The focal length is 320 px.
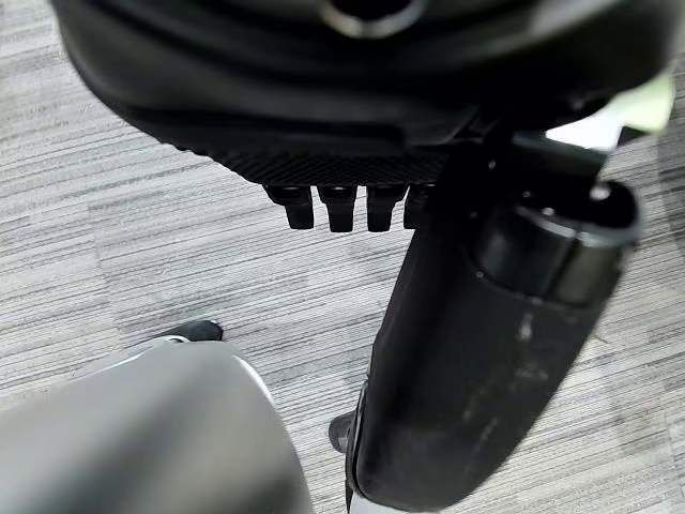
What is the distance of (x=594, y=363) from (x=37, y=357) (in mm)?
1024

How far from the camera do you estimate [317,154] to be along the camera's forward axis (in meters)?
0.063

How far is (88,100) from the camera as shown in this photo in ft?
1.982

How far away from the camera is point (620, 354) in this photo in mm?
628

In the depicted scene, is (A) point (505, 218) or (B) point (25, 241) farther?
(B) point (25, 241)

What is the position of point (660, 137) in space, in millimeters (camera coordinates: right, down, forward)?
(631, -275, 670)

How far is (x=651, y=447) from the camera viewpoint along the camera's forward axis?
615 mm

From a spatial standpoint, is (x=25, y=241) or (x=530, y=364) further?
(x=25, y=241)

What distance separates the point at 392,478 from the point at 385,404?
0.070 feet

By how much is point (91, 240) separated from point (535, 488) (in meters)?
0.929

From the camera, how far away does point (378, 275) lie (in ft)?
2.032

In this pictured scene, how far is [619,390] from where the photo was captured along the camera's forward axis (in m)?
0.622

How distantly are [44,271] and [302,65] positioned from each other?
30.23 inches

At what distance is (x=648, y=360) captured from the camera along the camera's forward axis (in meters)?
0.629

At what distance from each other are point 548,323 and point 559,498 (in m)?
0.776

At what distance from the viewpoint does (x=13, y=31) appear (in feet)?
1.976

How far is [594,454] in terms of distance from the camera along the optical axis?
60.9 cm

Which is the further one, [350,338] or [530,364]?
[350,338]

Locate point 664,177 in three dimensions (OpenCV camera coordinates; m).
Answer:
(0.630, -0.190, 0.663)

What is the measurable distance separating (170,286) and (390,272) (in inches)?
15.93

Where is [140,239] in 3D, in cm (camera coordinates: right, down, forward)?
(-39.5, -5.5, 59.2)
